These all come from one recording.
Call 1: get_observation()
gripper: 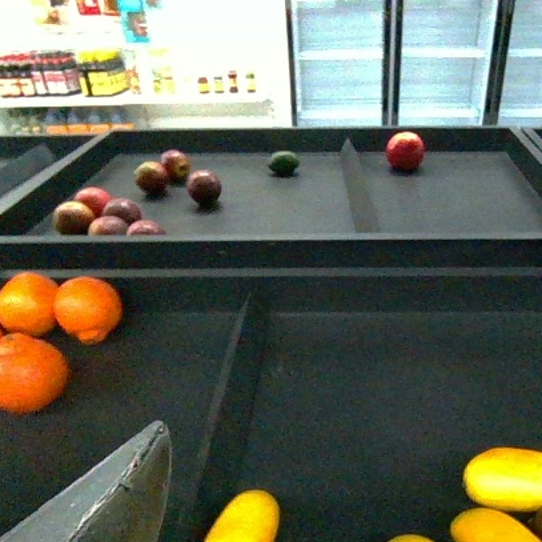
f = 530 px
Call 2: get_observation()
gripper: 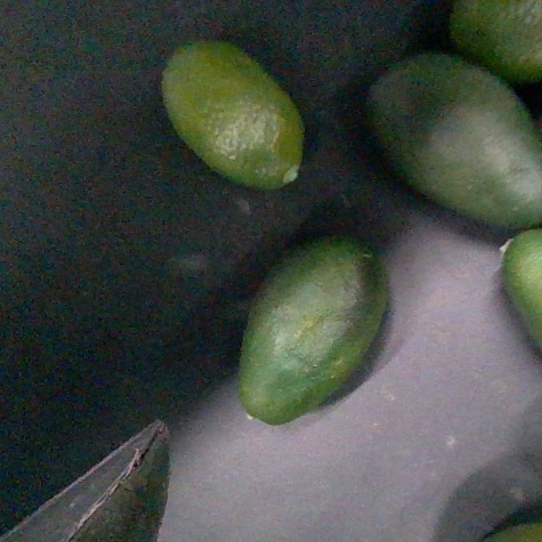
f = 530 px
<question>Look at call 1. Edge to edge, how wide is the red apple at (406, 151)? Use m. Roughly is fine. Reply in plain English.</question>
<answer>My estimate is 0.1 m.</answer>
